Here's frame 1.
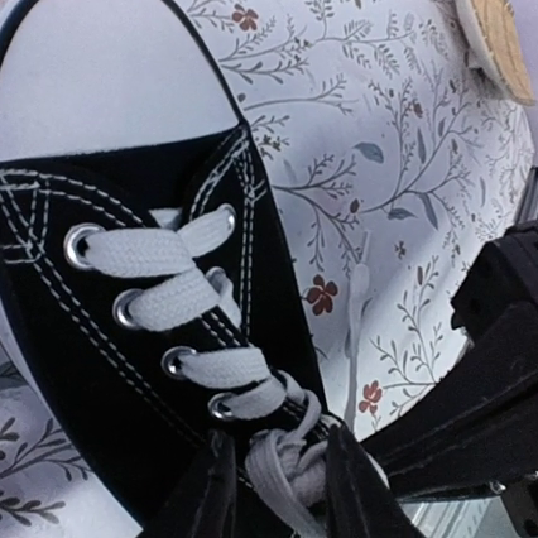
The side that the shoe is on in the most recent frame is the left.
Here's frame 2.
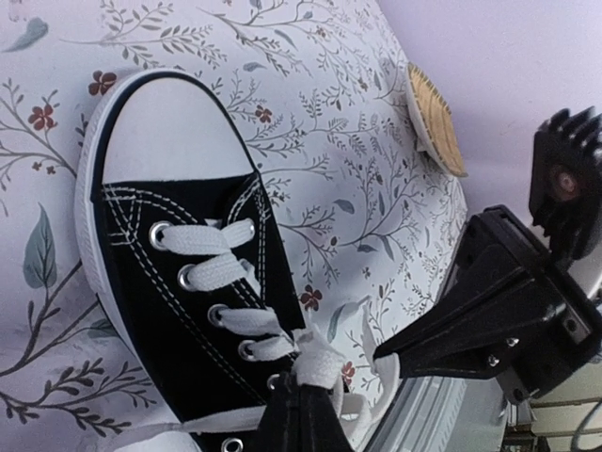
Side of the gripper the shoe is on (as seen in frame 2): left
